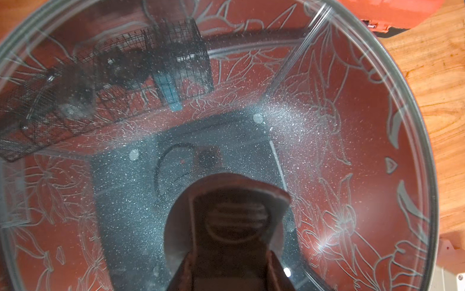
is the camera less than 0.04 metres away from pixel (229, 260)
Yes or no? no
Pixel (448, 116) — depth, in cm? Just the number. 25.4
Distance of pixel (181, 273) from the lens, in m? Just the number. 0.077
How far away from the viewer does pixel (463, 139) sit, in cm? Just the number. 25.6
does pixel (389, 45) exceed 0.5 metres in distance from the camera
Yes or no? no
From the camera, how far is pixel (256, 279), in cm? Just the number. 7.4
